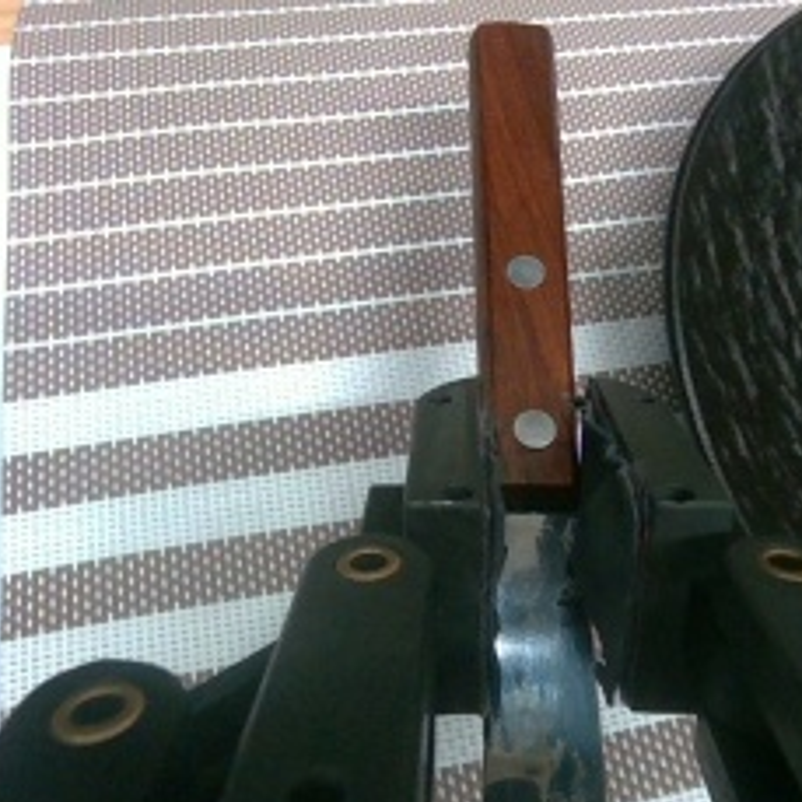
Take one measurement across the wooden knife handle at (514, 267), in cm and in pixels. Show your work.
Physical span ≈ 1.2 cm
Edges: (477, 269), (564, 265)
Apparent span = √((564 - 477)² + (269 - 265)²) = 87 px
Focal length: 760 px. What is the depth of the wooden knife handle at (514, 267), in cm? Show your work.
Distance from the camera = focal length · physical span / apparent span = 760 · 1.2 / 87 = 10.5 cm
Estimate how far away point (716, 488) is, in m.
0.078
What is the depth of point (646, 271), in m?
0.170
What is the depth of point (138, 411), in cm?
14.9
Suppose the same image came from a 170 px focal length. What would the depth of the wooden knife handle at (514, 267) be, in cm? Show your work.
Distance from the camera = focal length · physical span / apparent span = 170 · 1.2 / 87 = 2.3 cm
